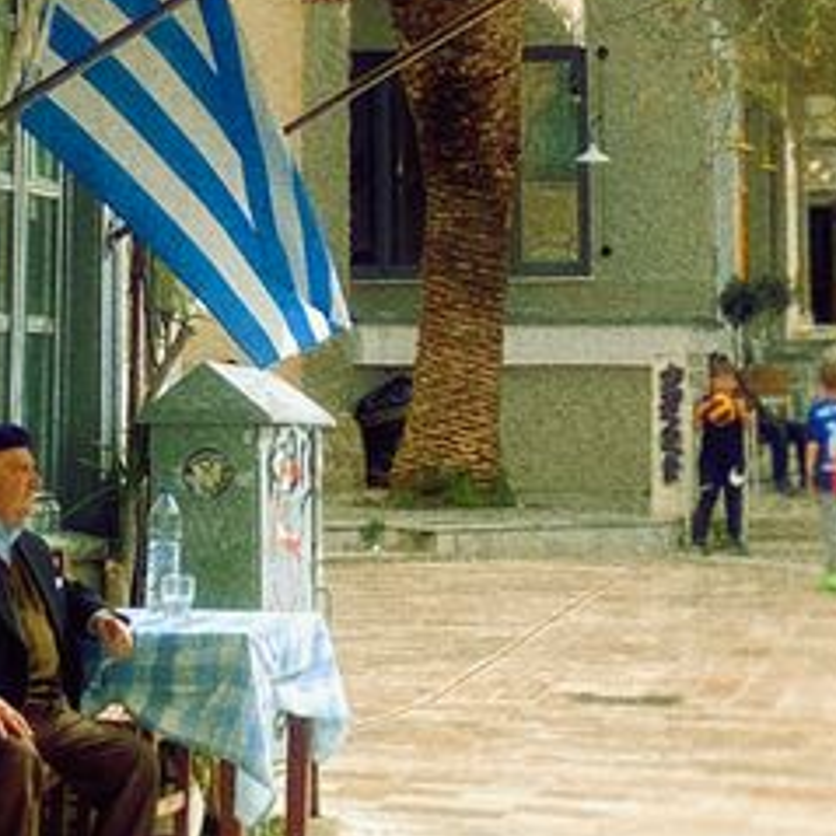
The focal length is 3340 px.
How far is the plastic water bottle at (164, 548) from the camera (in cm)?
786.9
